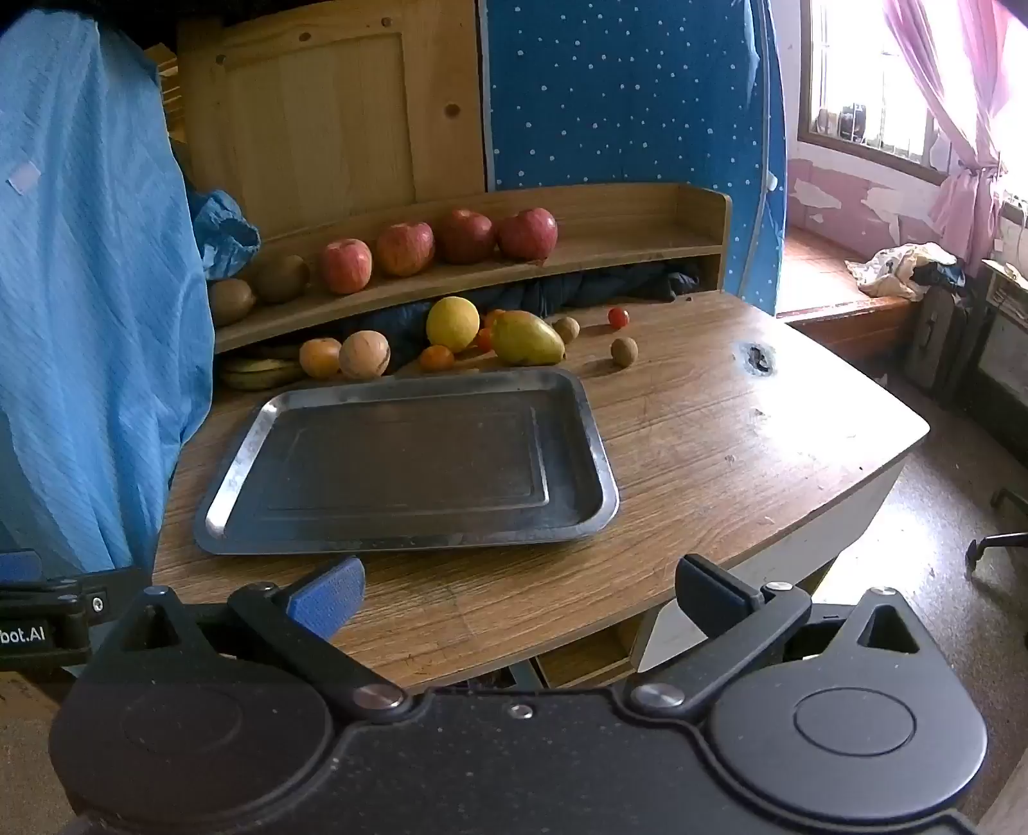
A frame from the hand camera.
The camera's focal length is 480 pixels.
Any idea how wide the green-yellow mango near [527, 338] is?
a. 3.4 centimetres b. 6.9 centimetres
b.
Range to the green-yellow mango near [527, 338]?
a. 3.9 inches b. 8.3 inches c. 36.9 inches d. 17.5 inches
d.
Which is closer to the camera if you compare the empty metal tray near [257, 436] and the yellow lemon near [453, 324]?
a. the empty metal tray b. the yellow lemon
a.
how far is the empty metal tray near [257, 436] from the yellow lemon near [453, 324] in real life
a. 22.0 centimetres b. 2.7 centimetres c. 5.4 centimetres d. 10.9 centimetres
a.
